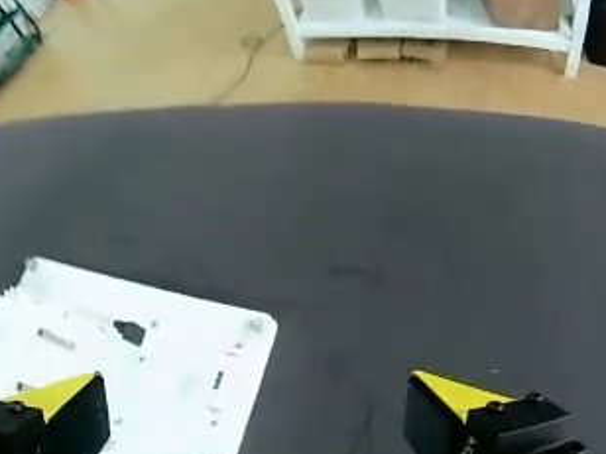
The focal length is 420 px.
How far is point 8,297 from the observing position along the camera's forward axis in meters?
0.370

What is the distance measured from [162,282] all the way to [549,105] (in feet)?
4.337

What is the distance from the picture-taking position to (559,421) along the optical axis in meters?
0.069

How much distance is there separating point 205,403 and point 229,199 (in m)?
0.186

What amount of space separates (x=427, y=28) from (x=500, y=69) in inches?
11.65

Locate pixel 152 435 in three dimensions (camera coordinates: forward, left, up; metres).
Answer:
(0.271, 0.111, -0.158)

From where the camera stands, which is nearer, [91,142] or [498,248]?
[498,248]

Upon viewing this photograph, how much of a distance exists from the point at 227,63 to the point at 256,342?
1.580 metres

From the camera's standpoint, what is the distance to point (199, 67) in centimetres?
167.6

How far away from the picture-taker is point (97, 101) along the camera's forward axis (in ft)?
5.838

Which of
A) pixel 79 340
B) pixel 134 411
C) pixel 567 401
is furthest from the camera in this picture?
pixel 79 340

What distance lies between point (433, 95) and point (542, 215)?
43.67 inches

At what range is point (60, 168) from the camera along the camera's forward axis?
47.9 centimetres

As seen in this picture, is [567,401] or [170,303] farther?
[170,303]

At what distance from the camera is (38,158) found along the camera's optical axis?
0.506 metres

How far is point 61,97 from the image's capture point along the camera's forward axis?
1.916m

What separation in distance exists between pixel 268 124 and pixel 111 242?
201 mm

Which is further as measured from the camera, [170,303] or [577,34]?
[577,34]

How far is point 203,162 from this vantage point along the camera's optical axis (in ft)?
1.357

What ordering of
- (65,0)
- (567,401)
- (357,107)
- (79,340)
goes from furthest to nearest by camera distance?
(65,0) → (357,107) → (79,340) → (567,401)

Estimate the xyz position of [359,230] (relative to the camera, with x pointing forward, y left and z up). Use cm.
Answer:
(33.2, -4.5, -0.3)

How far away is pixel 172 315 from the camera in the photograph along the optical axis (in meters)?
0.322

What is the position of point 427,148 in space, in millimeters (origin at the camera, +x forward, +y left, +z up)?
(358, -112, 70)
